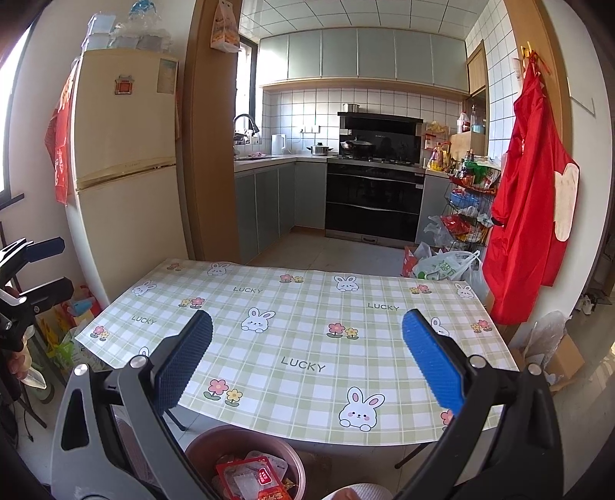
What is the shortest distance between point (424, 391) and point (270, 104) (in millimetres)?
3085

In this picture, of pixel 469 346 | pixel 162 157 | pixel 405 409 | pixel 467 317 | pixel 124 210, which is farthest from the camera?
pixel 162 157

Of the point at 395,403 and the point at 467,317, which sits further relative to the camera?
the point at 467,317

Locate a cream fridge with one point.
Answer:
(123, 173)

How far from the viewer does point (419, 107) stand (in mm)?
2035

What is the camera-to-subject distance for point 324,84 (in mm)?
2119

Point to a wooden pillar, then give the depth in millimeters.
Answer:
(208, 154), 973 millimeters

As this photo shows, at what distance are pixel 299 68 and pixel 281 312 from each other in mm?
2467

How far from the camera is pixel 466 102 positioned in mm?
1641

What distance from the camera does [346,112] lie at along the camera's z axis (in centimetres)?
219.1

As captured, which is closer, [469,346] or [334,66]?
[469,346]

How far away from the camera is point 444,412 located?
31.8cm

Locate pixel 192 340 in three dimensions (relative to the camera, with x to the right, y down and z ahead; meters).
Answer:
(-0.052, 0.042, 0.091)

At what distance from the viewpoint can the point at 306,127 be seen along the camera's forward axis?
255.2 cm

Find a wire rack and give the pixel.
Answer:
(469,208)

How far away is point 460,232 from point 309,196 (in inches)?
56.15

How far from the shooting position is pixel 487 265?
90.1 centimetres

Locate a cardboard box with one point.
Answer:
(565,358)

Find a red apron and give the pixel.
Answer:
[527, 215]

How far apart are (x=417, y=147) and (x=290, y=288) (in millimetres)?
2187

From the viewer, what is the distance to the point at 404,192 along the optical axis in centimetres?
197.2

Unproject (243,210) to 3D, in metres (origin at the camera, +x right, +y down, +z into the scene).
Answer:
(-0.432, -0.240, 1.516)

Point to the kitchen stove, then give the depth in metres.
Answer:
[373,192], 2.075 metres
